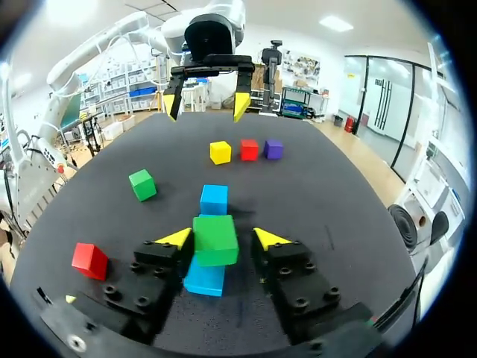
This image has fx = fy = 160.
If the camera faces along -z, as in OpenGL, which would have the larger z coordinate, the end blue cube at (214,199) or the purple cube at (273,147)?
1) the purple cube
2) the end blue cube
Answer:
2
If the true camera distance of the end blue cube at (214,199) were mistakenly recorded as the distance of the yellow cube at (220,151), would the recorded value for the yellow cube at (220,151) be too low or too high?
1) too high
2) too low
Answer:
2
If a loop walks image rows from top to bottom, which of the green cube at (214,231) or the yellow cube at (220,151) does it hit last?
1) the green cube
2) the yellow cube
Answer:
1
